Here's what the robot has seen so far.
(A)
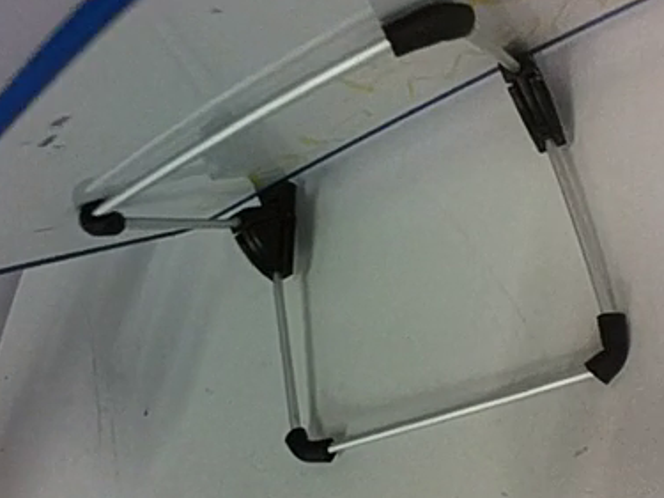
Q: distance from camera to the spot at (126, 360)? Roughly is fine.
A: ~0.42 m
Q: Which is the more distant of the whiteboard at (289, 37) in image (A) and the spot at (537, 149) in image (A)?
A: The spot at (537, 149) in image (A)
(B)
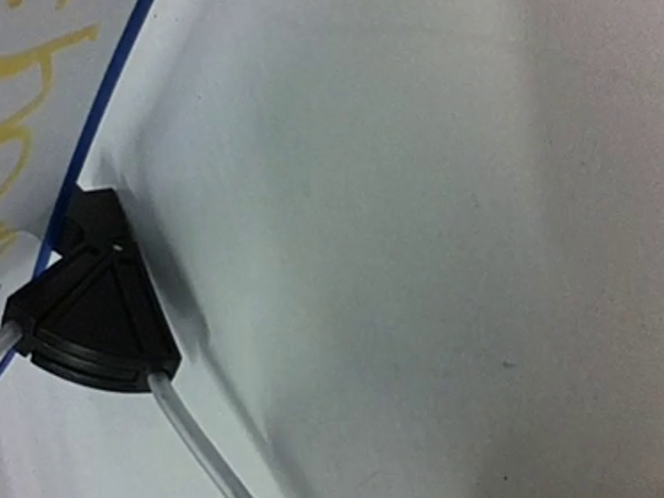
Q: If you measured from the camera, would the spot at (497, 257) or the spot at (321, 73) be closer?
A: The spot at (497, 257)
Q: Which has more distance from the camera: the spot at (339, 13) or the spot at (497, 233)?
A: The spot at (339, 13)
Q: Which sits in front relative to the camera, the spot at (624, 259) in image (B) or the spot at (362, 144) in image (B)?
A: The spot at (624, 259) in image (B)
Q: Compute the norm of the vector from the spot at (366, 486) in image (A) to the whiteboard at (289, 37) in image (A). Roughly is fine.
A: ~0.19 m
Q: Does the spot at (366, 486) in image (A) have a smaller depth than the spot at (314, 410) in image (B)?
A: No
